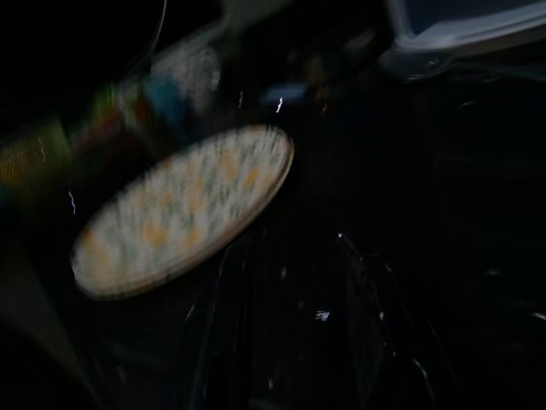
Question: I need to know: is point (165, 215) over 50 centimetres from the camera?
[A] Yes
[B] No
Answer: [B] No

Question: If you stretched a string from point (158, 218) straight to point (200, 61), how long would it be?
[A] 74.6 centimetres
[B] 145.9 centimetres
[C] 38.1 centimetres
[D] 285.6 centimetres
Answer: [C] 38.1 centimetres

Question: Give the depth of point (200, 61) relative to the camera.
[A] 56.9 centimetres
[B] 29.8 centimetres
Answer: [A] 56.9 centimetres

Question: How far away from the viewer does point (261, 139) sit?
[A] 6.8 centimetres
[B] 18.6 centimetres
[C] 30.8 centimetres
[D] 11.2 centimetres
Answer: [C] 30.8 centimetres

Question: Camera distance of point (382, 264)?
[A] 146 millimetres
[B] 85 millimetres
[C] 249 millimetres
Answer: [B] 85 millimetres

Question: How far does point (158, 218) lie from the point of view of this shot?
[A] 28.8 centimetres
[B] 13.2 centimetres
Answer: [A] 28.8 centimetres

